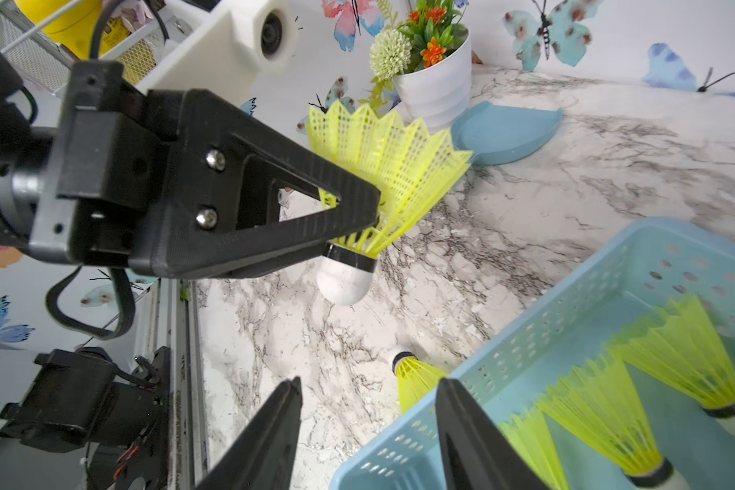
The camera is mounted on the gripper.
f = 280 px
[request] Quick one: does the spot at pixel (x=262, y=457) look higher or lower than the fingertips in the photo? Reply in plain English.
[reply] In the photo, the spot at pixel (x=262, y=457) appears lower than the fingertips.
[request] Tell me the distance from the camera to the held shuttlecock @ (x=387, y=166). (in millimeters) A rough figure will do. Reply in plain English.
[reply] About 120 millimetres.
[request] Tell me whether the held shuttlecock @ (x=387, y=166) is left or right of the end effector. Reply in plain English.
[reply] Right, I think.
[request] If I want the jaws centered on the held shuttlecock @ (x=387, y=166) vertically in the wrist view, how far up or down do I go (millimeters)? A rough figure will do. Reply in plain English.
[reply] Roughly 61 millimetres up.
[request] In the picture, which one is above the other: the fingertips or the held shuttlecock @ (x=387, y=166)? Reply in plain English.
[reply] In the picture, the held shuttlecock @ (x=387, y=166) is above the fingertips.
